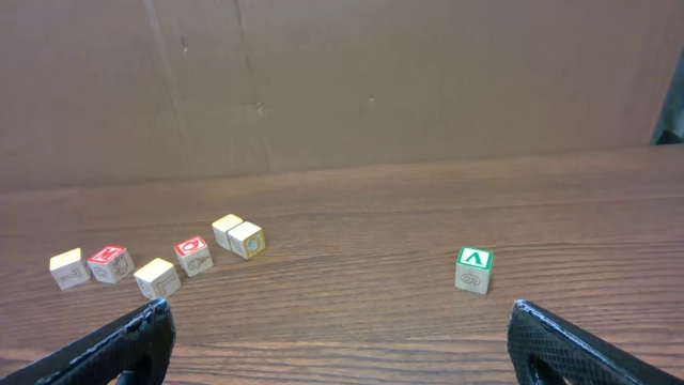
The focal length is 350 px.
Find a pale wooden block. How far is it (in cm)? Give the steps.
Location: (70, 272)
Edge pixels: (63, 254), (75, 285)
Apparent size = sqrt((75 - 63)**2 + (285 - 254)**2) = 33 px
Actual size ~ 3.9 cm
Depth = focal length * actual size / apparent size = 350 * 3.9 / 33 = 41.4 cm
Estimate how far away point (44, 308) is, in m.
0.374
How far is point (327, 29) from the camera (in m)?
0.535
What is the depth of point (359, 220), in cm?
46.7
